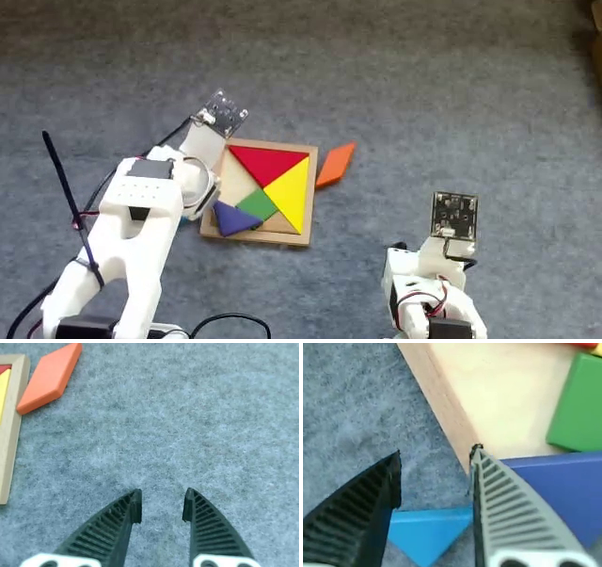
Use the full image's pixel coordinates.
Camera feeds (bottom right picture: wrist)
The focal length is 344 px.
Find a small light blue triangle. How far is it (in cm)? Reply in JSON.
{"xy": [427, 533], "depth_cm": 14.6}
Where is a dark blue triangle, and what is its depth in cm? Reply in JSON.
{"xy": [580, 482], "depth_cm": 12.2}
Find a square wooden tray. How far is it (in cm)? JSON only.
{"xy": [418, 356], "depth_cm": 13.8}
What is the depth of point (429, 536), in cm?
14.6
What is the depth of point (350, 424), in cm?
15.6
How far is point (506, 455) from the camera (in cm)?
14.1
